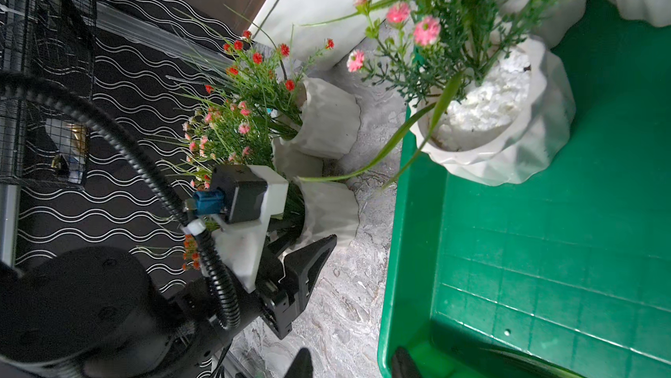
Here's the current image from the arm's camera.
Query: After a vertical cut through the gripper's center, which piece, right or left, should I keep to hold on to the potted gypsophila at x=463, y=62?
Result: right
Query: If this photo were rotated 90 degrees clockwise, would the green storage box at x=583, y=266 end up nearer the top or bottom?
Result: bottom
